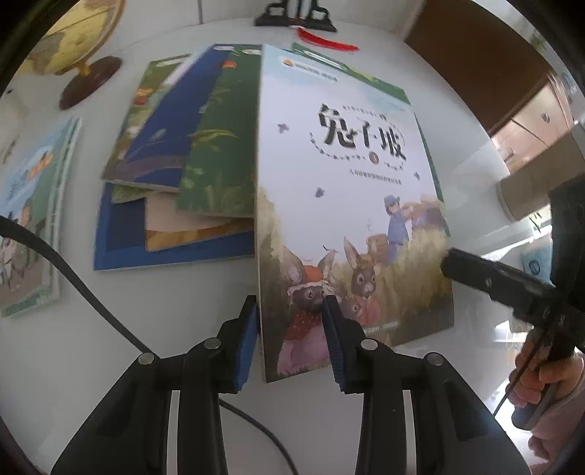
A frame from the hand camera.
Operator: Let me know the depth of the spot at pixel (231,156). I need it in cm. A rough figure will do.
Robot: approximately 14 cm
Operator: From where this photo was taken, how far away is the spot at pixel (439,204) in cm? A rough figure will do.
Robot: approximately 17 cm
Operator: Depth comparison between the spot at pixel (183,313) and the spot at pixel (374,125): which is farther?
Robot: the spot at pixel (374,125)
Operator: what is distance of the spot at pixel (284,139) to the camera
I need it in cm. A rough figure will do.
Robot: approximately 12 cm
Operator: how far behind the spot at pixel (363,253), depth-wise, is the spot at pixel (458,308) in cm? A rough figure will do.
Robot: approximately 2 cm
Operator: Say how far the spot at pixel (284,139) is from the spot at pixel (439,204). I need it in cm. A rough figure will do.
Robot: approximately 15 cm
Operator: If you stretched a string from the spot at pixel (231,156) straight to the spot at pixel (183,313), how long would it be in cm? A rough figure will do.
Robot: approximately 11 cm
